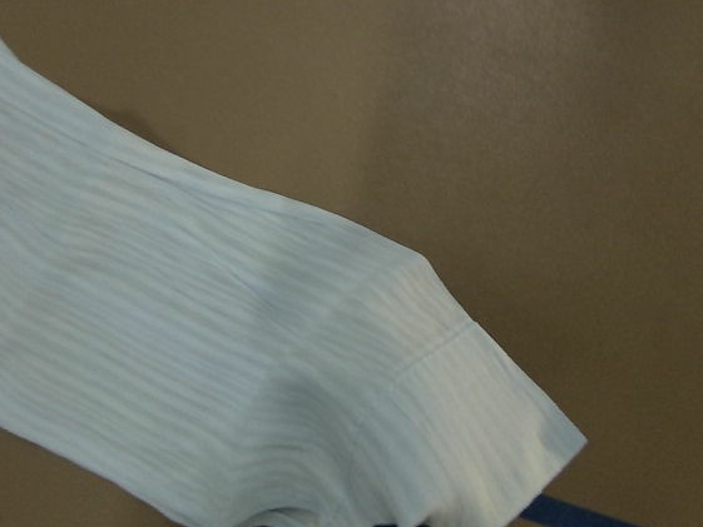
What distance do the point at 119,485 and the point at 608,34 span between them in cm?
23.7

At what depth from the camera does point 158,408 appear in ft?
0.667

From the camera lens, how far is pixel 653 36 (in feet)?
0.681

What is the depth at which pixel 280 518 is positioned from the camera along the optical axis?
0.643 ft

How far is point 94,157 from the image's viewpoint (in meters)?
0.212

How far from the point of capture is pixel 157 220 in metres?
0.208

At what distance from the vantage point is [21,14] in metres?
0.219

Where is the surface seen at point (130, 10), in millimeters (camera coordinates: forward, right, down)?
(217, -84, -96)

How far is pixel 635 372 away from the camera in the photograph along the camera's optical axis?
20.2 cm

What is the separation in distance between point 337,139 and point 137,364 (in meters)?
0.108

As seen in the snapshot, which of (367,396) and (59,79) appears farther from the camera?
(59,79)

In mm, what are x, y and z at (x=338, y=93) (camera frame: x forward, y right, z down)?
(213, -5, -63)

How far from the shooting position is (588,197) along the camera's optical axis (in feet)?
0.677

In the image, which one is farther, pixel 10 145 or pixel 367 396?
pixel 10 145

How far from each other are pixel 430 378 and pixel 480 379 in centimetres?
1.8

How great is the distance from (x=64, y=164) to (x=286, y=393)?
117 millimetres

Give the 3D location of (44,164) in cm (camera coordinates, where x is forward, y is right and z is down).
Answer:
(21.3, -11.3, -3.7)

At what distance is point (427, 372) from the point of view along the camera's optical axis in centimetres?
19.1

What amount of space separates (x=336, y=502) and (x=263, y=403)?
0.131 feet

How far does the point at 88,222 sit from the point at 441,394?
139 mm
